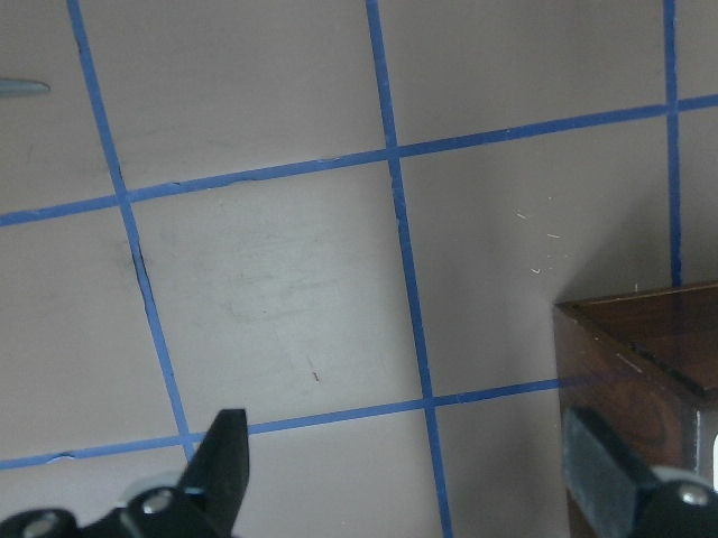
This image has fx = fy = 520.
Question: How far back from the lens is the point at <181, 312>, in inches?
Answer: 18.8 in, roughly.

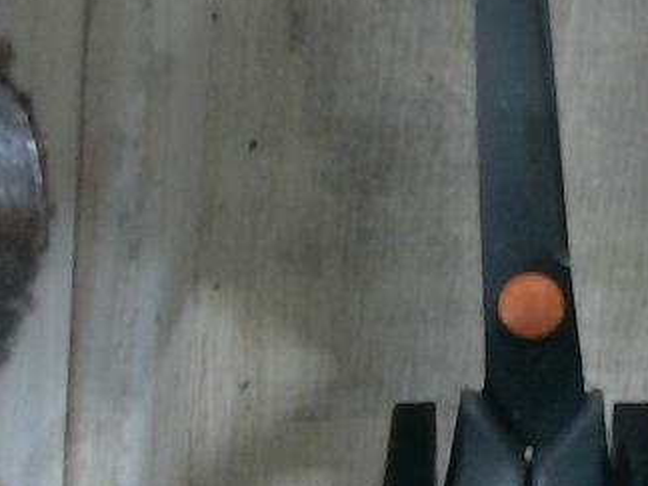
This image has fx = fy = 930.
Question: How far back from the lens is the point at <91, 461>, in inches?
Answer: 5.8 in, roughly.

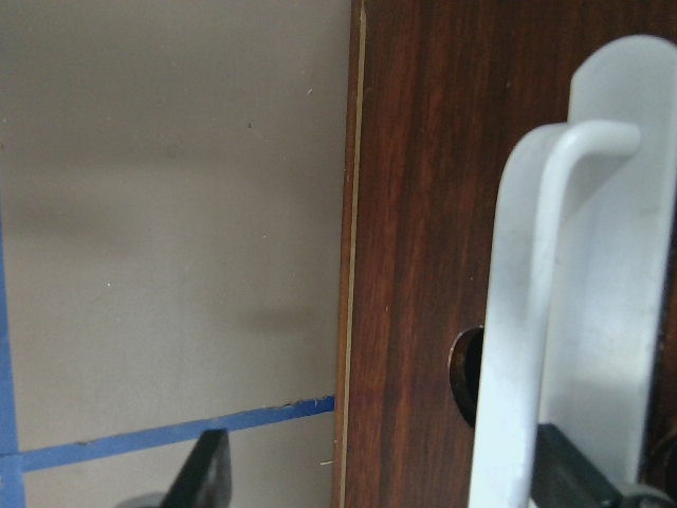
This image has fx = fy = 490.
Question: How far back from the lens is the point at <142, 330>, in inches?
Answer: 9.0 in, roughly.

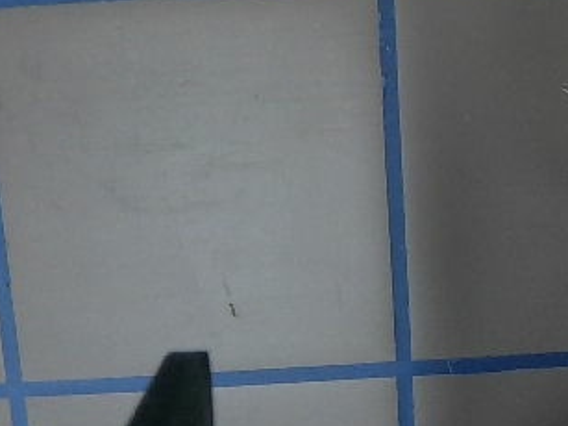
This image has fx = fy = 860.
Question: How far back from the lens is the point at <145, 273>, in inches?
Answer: 21.1 in, roughly.

